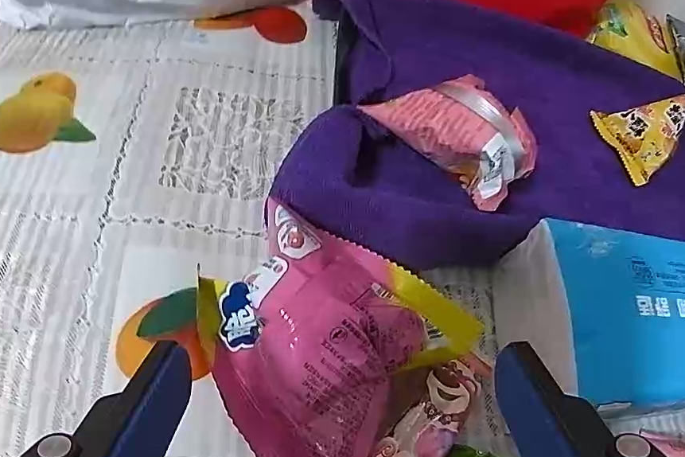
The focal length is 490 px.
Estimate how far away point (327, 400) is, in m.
0.15
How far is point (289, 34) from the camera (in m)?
0.33
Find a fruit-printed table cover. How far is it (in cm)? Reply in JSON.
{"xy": [35, 228], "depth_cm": 20.8}
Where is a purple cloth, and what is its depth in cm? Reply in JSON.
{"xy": [349, 174], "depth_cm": 22.0}
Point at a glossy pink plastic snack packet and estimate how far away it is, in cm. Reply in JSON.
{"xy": [318, 329], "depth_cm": 14.8}
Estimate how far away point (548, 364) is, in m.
0.18
